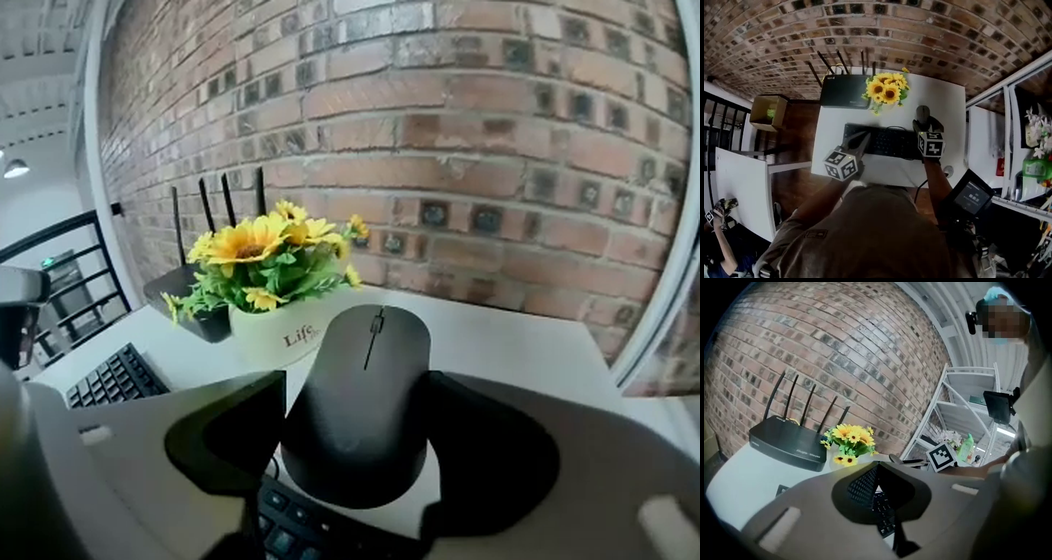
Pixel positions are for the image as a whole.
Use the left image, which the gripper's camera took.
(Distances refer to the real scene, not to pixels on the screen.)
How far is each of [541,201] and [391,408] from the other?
0.342 metres

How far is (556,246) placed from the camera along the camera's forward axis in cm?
25.2

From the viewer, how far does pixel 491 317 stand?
31.5cm

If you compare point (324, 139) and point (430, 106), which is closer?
point (430, 106)

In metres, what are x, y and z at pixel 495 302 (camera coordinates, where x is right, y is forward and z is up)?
(0.250, 0.333, -0.042)

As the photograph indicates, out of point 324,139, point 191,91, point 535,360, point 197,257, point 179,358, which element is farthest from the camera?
point 191,91

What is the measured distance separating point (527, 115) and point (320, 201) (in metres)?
0.361

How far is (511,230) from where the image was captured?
0.275 m

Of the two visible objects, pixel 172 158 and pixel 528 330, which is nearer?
pixel 528 330

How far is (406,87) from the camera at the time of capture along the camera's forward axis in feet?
0.804

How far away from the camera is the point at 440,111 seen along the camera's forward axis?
0.803 feet

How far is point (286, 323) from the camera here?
239mm

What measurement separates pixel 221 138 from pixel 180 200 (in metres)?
0.341

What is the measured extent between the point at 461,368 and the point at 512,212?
0.758ft

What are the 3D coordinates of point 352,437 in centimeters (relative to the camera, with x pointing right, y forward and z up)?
(0.1, 6.8, -5.6)

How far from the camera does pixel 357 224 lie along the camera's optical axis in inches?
11.13

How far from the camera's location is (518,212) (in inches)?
10.22

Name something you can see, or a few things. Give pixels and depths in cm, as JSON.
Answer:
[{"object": "round white pot", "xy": [268, 335], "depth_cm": 23.2}]
